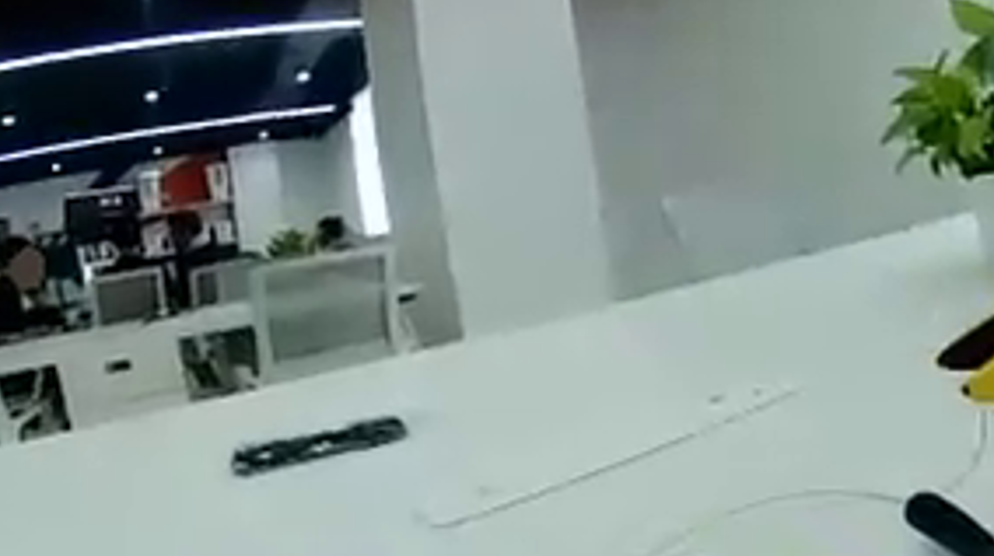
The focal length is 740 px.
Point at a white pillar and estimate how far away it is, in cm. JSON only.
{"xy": [467, 1], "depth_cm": 272.4}
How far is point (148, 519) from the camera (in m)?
0.44
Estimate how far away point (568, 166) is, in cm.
290.7
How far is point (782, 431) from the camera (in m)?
0.46
